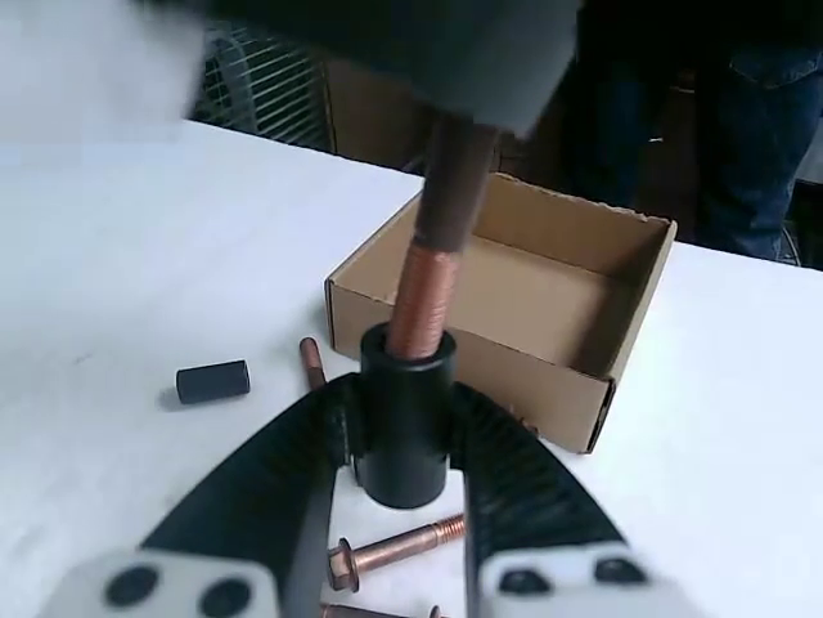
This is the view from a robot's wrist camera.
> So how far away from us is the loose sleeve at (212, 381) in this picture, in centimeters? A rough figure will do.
30 centimeters.
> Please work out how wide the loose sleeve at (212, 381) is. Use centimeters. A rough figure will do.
2 centimeters.
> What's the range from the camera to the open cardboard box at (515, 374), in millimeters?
271 millimeters.
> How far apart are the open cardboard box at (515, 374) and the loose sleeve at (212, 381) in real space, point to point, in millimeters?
152 millimeters.
